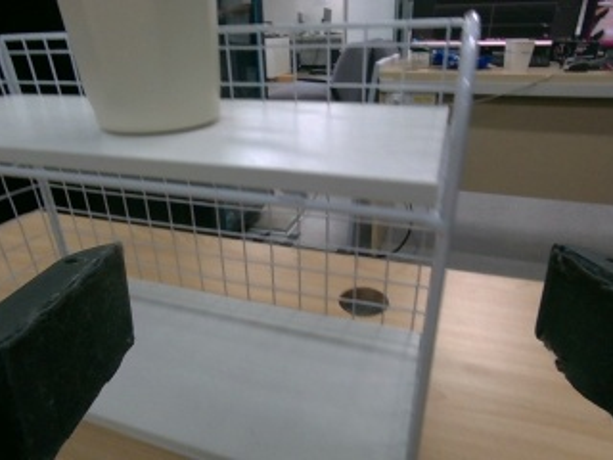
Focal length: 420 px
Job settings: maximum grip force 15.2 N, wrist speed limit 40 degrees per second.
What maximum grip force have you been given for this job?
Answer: 15.2 N
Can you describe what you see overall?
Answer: Between my dark gripper fingers is a two-level rack with white shelves and wire mesh sides, with a pale container on its upper shelf and nothing on the visible part of its lower one. Behind it is an office-like room with a chair and another desk holding a cup and screens.
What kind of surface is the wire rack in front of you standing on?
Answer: It is standing on a light wood-coloured tabletop.
Can you tell if the surface at (556,422) is closer to the camera than the cup at (144,62)? Write 1 for yes and 0 for no.
Answer: 0
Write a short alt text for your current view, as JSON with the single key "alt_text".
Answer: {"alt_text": "A white wire-sided shelf with a pale container on top, seen between two dark gripper fingers in an office-like room."}
Find the distance between the surface at (527,33) and the camera. Roughly is fine.
Answer: 1.6 m
From where the camera stands, is the surface at (552,37) or the surface at (608,81) closer?
Answer: The surface at (608,81)
